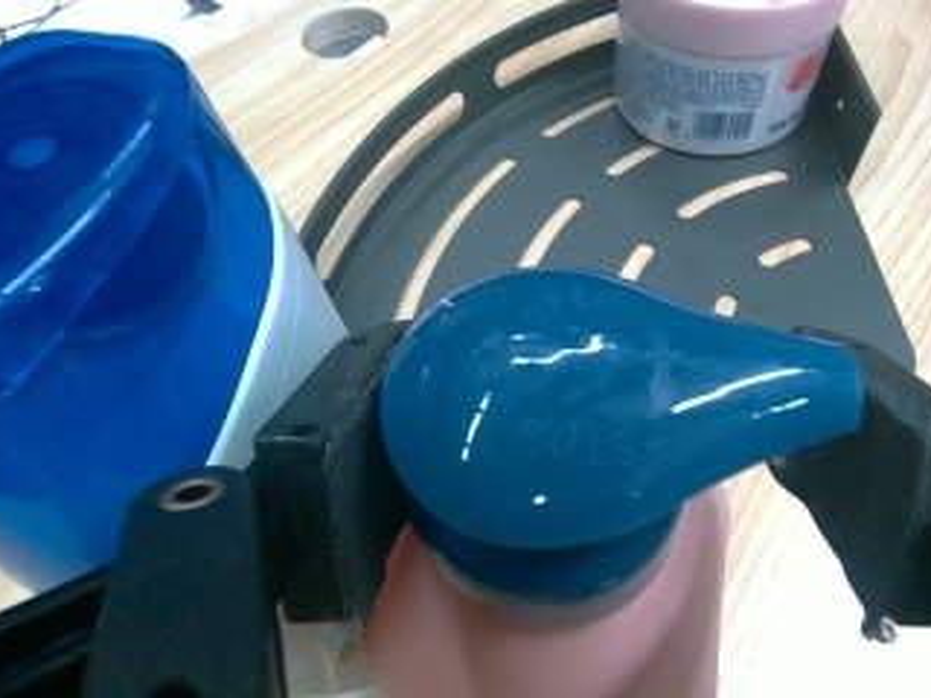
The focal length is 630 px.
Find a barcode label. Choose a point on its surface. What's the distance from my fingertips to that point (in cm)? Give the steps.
Where the fingertips would meet: pixel (598, 385), depth ≈ 11.2 cm
Barcode label: pixel (717, 68), depth ≈ 25.0 cm
Ahead = object depth - fingertip depth = 25.0 - 11.2 = 13.8 cm
Right of the fingertips ≈ 6.1 cm
Down from the fingertips ≈ -11.8 cm
Distance = √(ahead² + right² + down²) = √(13.8² + 6.1² + (-11.8)²) = 19.2 cm
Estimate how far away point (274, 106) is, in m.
0.327
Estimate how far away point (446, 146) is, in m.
0.297
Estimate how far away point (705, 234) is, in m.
0.266
